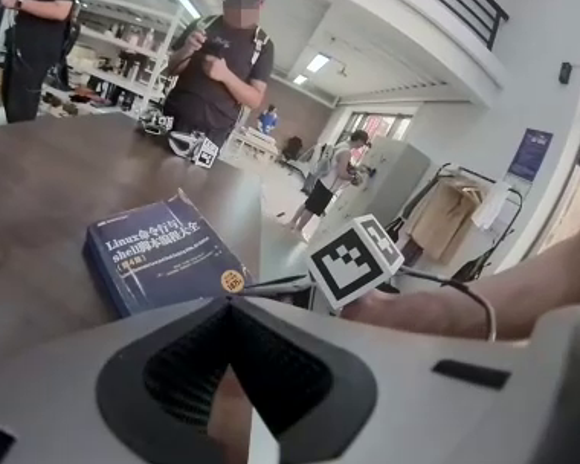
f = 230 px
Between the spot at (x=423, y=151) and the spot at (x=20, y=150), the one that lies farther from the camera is the spot at (x=423, y=151).
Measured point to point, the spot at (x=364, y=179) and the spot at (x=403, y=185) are 0.59 m apart.
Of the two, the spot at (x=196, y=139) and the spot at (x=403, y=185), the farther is the spot at (x=403, y=185).
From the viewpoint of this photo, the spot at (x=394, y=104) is 3.89 m away.
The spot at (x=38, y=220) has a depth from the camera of 0.24 m.
